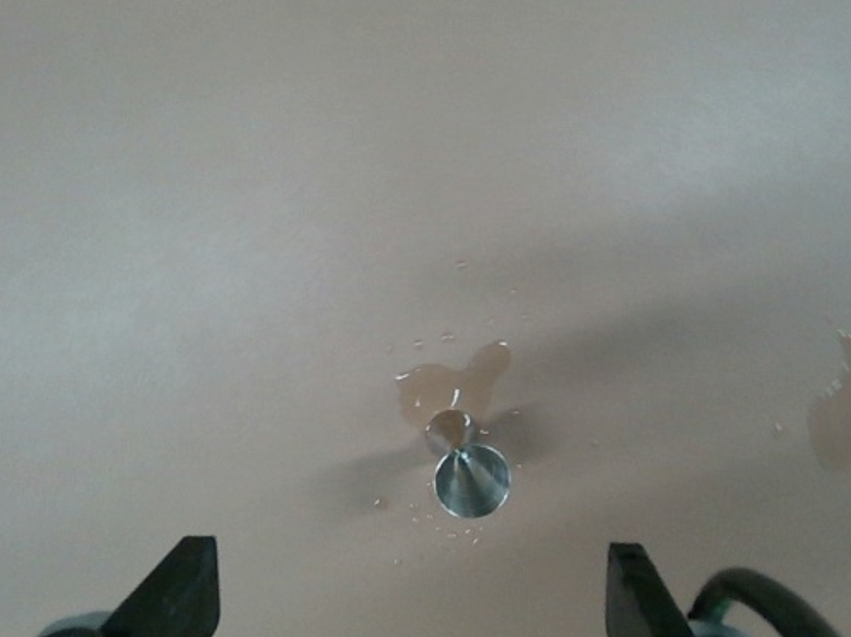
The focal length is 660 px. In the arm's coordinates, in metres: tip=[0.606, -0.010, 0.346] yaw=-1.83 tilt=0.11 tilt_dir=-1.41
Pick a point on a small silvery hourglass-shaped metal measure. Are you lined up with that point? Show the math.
Small silvery hourglass-shaped metal measure: at (474, 487)
Where the gripper would land: (396, 385)
Offset right in the image ≈ 0.047 m
Offset up in the image ≈ -0.052 m
Image right, in the arm's axes = (cos(yaw), sin(yaw)) = (cos(-1.83), sin(-1.83)) = (-0.256, -0.967)
Image up, in the arm's axes = (-sin(yaw), cos(yaw)) = (0.967, -0.256)
Move = offset right × image right + offset up × image up = 0.047 × (-0.256, -0.967) + (-0.052) × (0.967, -0.256) = (-0.062, -0.032) m
New position = tip + move = (0.606, -0.010) + (-0.062, -0.032) = (0.544, -0.042) m
Length of the move = √((-0.062)² + (-0.032)²) = 0.070 m
Lined up (within 0.02 m)? 0.070 ≥ 0.02, so no
